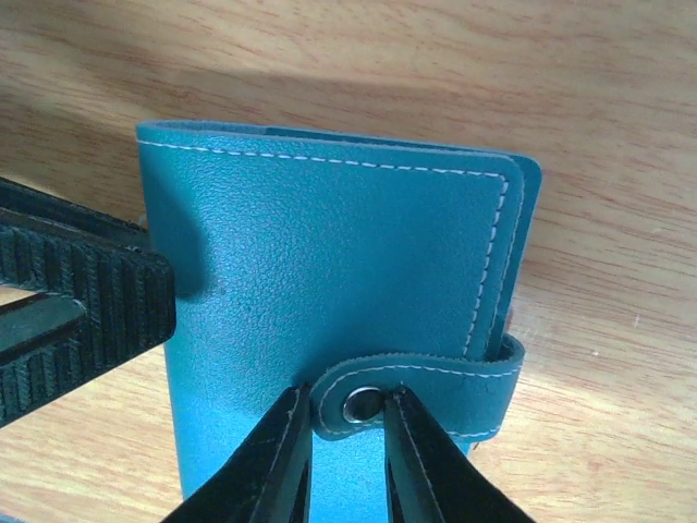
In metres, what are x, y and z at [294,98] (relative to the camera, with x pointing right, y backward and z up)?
(-0.011, -0.091, 0.034)

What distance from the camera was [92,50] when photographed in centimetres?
9.3

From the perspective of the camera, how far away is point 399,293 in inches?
3.27

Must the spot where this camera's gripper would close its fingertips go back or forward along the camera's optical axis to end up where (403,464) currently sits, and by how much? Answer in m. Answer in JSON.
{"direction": "back", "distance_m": 0.025}

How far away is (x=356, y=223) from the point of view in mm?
79

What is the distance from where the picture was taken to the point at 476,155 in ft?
0.240

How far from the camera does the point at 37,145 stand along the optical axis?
104mm

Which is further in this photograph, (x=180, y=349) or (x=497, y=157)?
(x=180, y=349)

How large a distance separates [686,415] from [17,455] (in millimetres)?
210

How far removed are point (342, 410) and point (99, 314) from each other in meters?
0.049

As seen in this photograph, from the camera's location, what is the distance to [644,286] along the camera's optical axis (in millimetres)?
95

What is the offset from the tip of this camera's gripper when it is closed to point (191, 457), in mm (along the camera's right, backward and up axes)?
(-39, -10, -15)

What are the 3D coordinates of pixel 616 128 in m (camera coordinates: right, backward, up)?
(0.054, -0.084, 0.026)

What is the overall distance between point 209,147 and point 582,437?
11.6cm

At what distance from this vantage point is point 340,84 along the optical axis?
0.290 ft

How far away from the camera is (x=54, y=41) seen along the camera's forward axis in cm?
9.4

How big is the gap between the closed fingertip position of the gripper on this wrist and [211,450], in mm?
35

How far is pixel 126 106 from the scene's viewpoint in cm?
9.7

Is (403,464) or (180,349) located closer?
(403,464)

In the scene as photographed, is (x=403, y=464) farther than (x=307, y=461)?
No

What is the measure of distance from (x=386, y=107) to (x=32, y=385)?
8.0 centimetres

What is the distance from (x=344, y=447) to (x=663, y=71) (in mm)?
101

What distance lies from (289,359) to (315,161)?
41mm

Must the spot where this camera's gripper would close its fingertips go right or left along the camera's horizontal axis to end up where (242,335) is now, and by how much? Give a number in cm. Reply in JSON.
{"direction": "left", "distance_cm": 2.2}

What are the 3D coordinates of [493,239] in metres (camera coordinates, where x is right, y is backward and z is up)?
(0.027, -0.078, 0.003)
